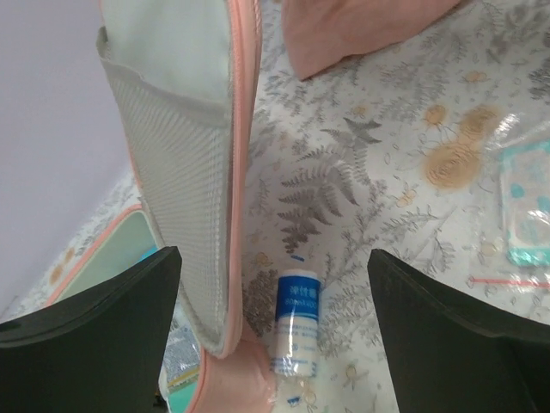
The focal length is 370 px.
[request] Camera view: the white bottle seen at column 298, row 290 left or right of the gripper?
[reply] right
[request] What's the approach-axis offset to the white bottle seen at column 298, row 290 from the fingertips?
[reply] 2.4 in
